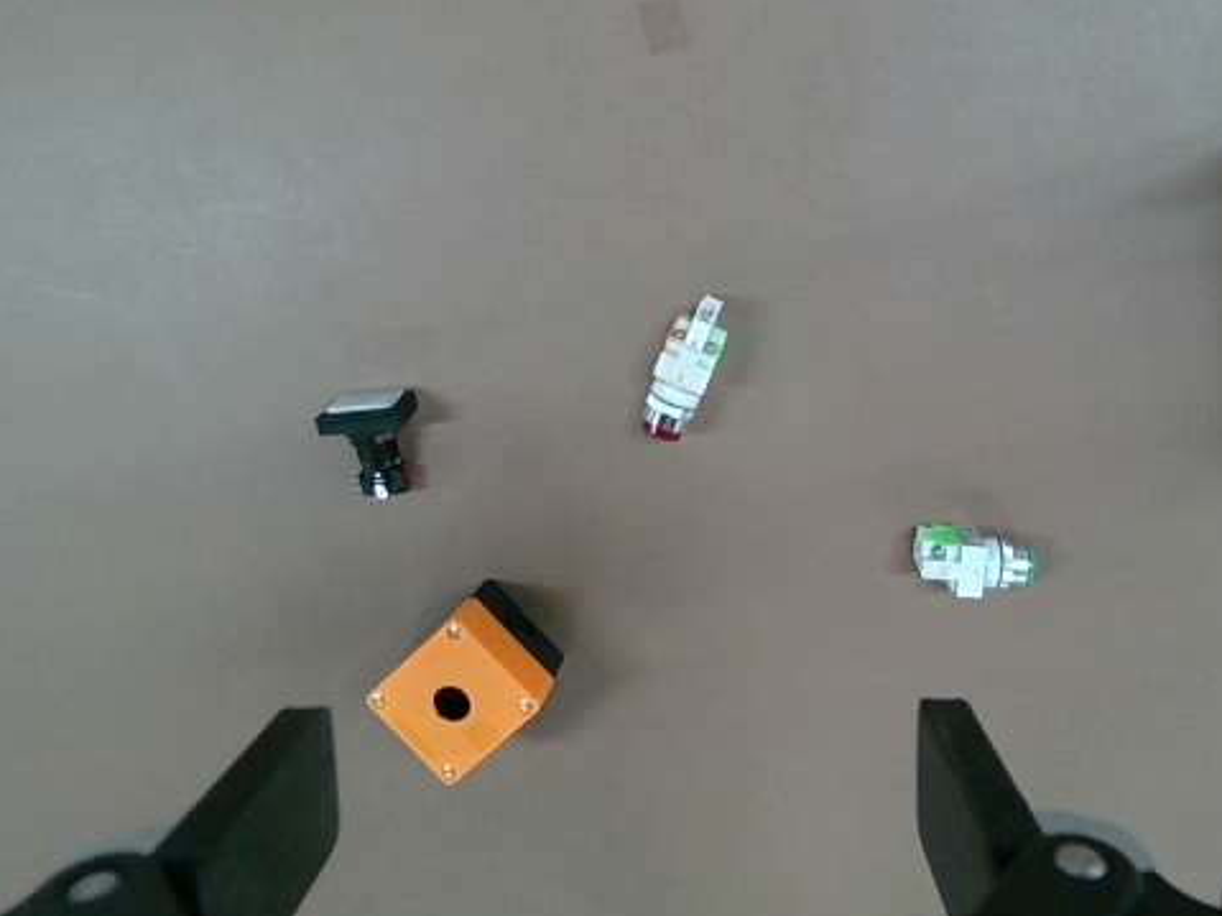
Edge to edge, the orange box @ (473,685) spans 9.8 cm.
